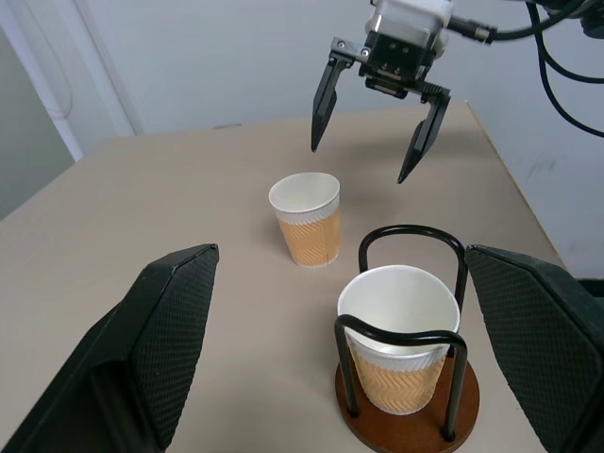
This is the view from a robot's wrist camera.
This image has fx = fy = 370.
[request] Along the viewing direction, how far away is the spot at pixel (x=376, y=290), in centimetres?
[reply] About 24.8 cm.
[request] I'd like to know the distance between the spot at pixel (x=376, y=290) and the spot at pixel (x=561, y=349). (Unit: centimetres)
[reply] It comes to 18.4 cm.
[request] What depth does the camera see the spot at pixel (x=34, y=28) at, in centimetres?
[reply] About 79.5 cm from the camera.
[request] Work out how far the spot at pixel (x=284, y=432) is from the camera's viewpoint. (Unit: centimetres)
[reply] About 26.7 cm.
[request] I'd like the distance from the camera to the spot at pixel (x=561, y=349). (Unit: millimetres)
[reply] Depth: 65 mm.
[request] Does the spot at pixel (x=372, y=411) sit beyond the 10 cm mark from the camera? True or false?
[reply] true
